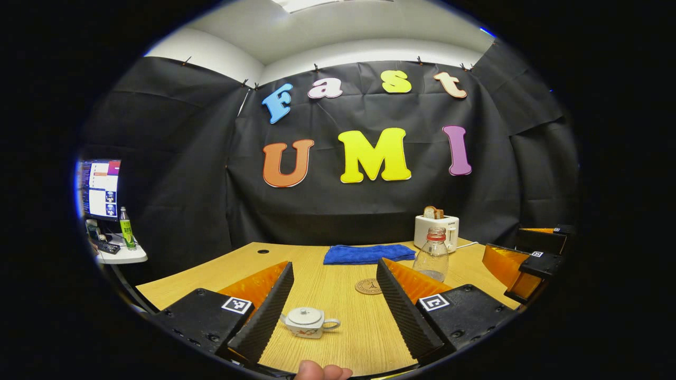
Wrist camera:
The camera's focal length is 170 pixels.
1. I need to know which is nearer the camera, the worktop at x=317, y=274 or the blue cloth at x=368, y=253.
worktop
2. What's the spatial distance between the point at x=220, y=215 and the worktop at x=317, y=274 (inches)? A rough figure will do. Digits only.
30
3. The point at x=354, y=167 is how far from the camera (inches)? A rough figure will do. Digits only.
31
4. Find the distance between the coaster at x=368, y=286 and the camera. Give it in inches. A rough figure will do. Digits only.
15
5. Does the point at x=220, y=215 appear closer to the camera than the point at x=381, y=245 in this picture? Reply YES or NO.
NO
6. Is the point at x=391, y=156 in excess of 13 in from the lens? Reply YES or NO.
YES
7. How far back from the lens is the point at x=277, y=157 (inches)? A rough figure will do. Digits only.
35
